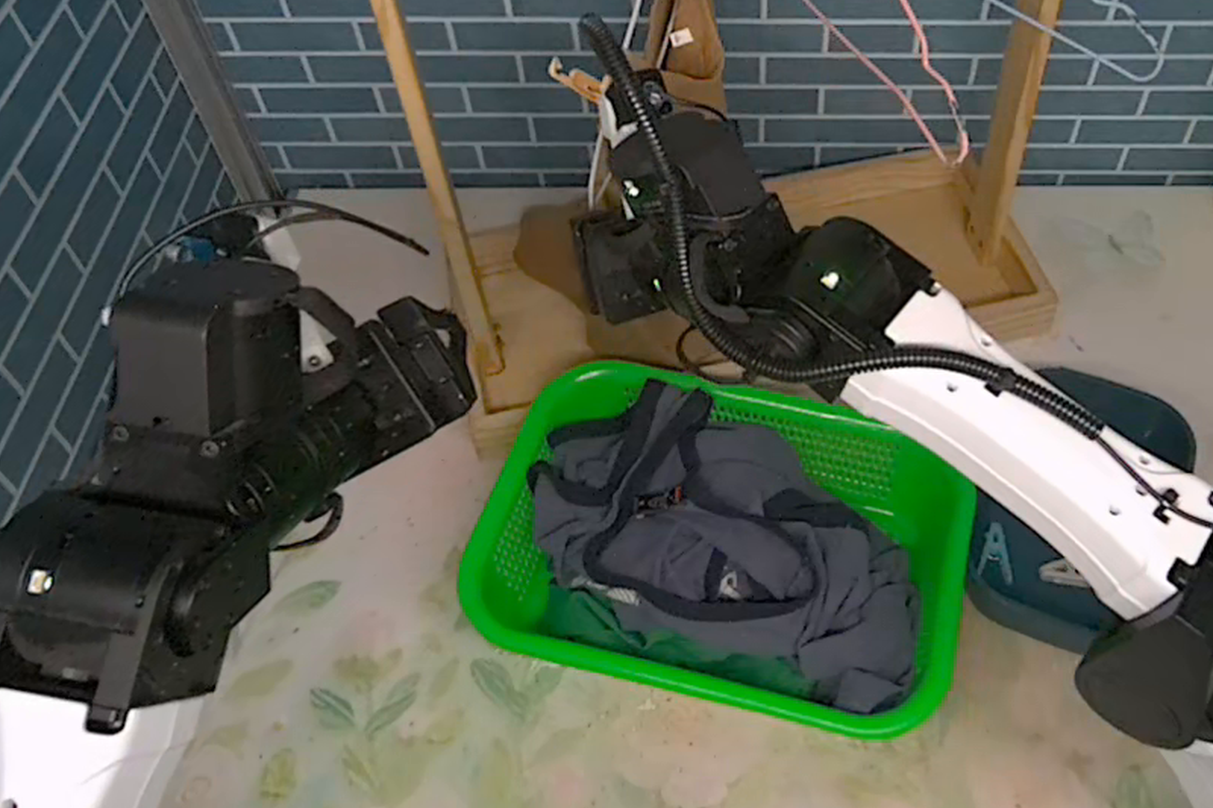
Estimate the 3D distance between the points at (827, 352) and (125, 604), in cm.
30.3
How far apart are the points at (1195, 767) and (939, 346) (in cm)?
26.2
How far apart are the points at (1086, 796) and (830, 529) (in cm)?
27.3
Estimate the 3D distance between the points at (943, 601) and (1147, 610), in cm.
32.8
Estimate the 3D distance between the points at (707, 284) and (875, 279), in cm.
8.9
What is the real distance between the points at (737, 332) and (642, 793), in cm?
46.0
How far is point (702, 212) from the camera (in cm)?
55.9
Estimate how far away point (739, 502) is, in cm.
86.5
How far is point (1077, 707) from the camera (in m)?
0.583
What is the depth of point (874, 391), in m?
0.547
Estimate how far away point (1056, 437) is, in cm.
53.1
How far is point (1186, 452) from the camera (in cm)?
95.9
